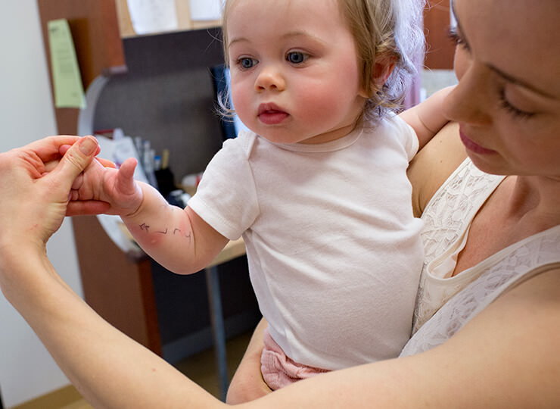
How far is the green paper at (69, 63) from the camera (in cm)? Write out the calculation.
Endpoints: (61, 18), (70, 108)
Real span ≈ 36.0 cm
Span in pixels = sqrt((70 - 61)^2 + (108 - 18)^2) = 90 px
Focal length ≈ 570 px
Distance from the camera = focal length * real span / span in pixels = 570 * 36.0 / 90 = 228.0 cm
